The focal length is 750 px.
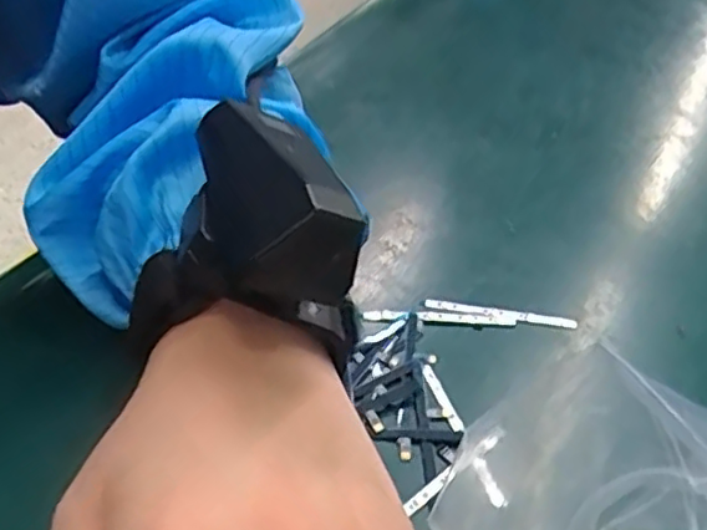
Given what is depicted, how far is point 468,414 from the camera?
26.2cm

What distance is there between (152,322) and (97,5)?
135 mm

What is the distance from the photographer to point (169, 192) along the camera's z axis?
0.256 m

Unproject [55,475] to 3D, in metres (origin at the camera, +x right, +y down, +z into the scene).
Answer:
(-0.105, 0.074, 0.263)

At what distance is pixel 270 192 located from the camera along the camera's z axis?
0.652 ft

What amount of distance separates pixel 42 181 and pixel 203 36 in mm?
78

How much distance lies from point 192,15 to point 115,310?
122 mm

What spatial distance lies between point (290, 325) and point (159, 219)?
63 millimetres

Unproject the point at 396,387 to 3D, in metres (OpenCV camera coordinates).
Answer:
(0.015, 0.044, 0.270)

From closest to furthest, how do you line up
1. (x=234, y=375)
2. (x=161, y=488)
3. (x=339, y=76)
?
(x=161, y=488) < (x=234, y=375) < (x=339, y=76)

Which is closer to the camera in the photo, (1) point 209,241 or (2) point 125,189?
(1) point 209,241

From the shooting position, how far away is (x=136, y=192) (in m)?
0.248

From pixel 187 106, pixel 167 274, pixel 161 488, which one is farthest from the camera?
pixel 187 106

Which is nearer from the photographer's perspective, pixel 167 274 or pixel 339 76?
pixel 167 274

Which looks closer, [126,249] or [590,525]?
[590,525]

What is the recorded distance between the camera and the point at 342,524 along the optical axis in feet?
0.574

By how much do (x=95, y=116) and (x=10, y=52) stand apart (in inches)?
3.14

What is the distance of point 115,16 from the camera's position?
29.3 cm

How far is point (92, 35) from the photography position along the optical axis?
0.970ft

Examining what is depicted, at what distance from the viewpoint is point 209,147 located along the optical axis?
8.97 inches

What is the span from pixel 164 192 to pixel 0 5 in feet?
0.374

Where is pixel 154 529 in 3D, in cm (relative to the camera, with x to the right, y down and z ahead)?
(-4.2, 5.6, 16.0)

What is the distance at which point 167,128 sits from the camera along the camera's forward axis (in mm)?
252
